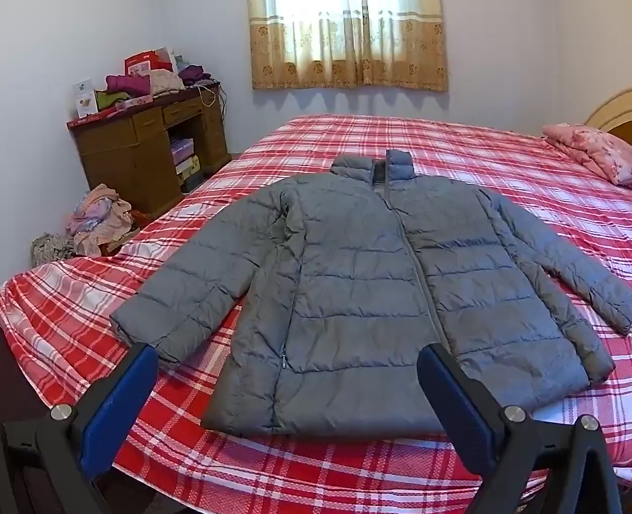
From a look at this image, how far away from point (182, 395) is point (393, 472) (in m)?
0.248

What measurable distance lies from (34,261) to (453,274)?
2063 millimetres

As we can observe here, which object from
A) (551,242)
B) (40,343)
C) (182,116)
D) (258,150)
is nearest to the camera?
(40,343)

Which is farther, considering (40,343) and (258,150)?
(258,150)

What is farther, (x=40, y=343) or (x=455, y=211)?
(x=455, y=211)

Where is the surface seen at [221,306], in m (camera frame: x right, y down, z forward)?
(-0.129, 0.069, 0.411)

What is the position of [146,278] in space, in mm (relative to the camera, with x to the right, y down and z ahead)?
(-286, 37, 475)

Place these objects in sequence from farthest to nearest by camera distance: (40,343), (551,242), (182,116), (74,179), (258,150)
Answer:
(182,116) → (74,179) → (258,150) → (551,242) → (40,343)

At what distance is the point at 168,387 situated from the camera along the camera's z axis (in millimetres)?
322

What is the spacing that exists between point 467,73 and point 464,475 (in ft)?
8.458

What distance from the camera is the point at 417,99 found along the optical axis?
85.34 inches

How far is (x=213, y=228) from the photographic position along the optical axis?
0.546 m

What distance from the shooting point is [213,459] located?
255mm

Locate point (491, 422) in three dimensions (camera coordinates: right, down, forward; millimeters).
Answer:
(51, 46, 70)

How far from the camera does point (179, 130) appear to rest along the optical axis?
2.223 meters

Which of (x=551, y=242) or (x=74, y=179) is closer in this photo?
(x=551, y=242)

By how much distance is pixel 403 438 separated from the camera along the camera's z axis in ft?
0.902

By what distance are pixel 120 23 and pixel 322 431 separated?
114.17 inches

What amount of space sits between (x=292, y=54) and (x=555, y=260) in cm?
235.6

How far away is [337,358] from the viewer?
0.329 m

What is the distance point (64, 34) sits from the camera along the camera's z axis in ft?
3.853

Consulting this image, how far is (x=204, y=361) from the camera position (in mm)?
358

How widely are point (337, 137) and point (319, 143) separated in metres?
0.104
